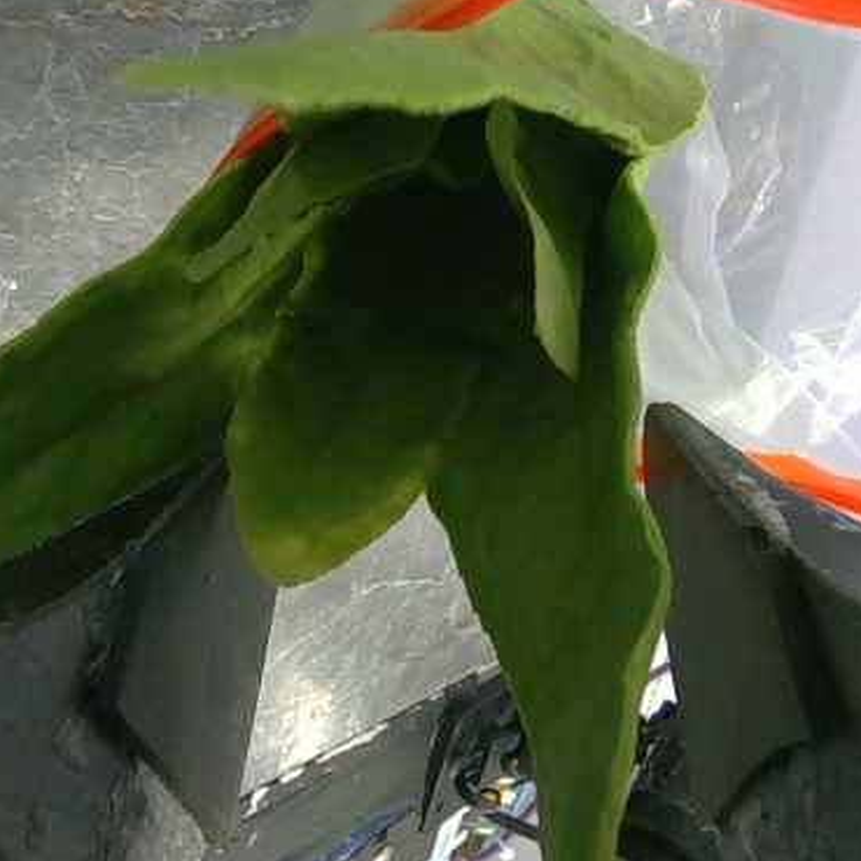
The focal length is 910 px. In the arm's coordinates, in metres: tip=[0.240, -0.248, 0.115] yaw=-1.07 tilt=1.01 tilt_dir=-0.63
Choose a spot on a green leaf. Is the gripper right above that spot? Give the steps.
Green leaf: at (558, 547)
Going straight down, the gripper lands at: (74, 262)
Error right in the picture ≈ -0.020 m (measured parallel to the ground, though from here the point appears right of the landing spot)
Error up in the picture ≈ 0.004 m
Picture right, in the arm's axes = (cos(yaw), sin(yaw)) = (cos(-1.07), sin(-1.07)) = (0.480, -0.877)
Picture up, in the arm's axes = (-sin(yaw), cos(yaw)) = (0.877, 0.480)
Move = error right * picture right + error up * picture up = -0.020 * (0.480, -0.877) + 0.004 * (0.877, 0.480) = (-0.006, 0.019) m
New position = tip + move = (0.240, -0.248) + (-0.006, 0.019) = (0.234, -0.229) m
Distance to move = sqrt((-0.006)^2 + 0.019^2) = 0.01992 m
Lined up (within 0.02 m)? 0.01992 < 0.02, so yes
